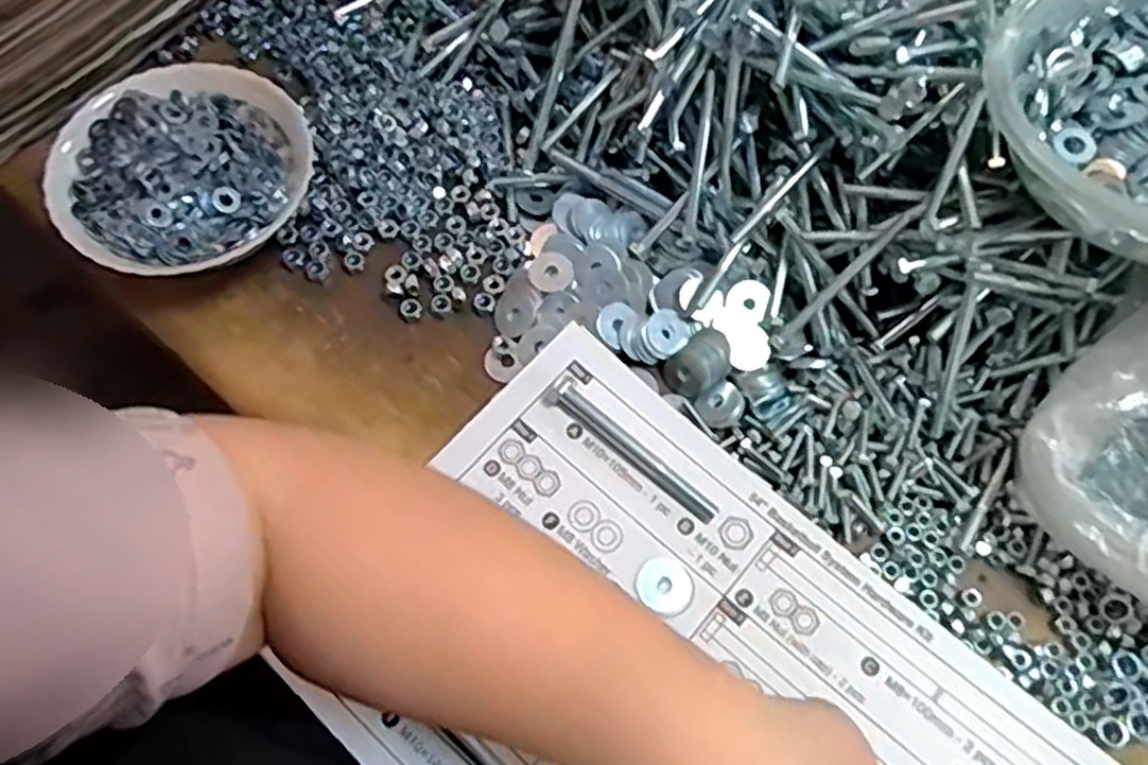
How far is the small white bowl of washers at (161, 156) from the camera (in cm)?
47.9
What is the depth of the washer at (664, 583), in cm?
40.6
